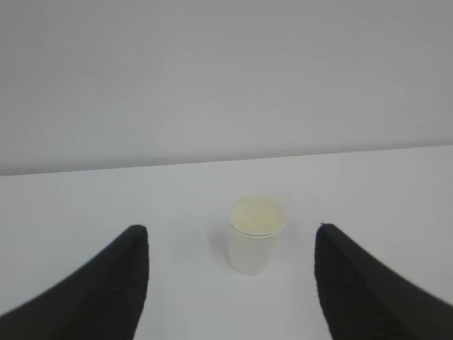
The paper cup near (x=255, y=234) sideways from the fingers: how far?
(A) left: 0.029 meters (B) right: 0.029 meters
Answer: (B) right: 0.029 meters
How far should the end effector advance along its axis to be level with the paper cup near (x=255, y=234)?
(A) 0.238 meters (B) 0.118 meters
Answer: (A) 0.238 meters
